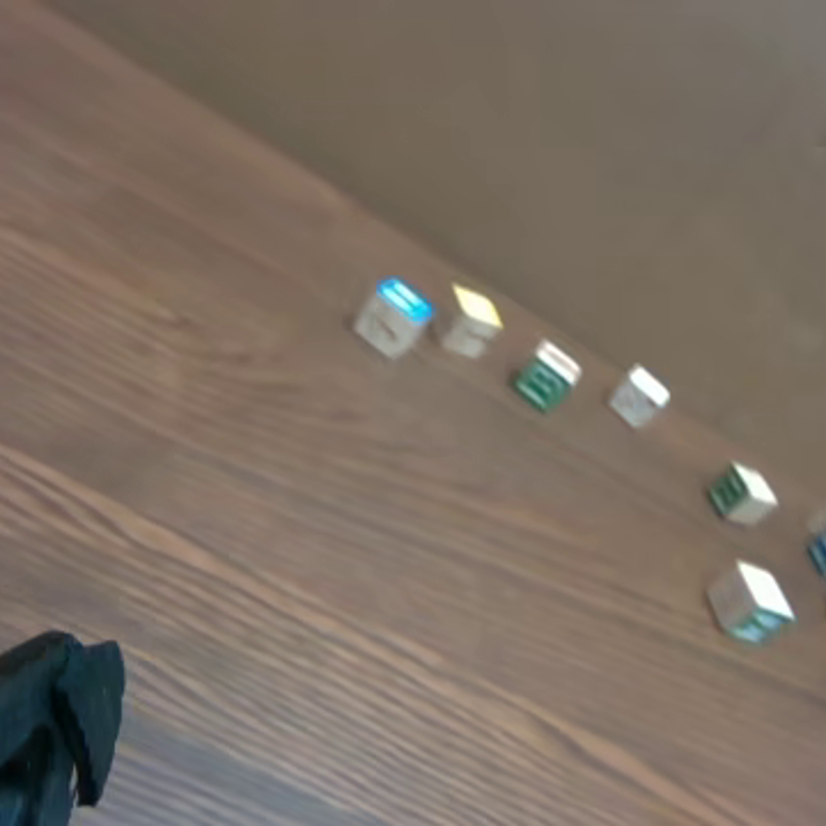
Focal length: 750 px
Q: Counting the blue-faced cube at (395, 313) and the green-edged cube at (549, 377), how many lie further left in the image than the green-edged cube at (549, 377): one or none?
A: one
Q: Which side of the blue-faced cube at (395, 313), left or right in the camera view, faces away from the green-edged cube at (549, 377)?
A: left
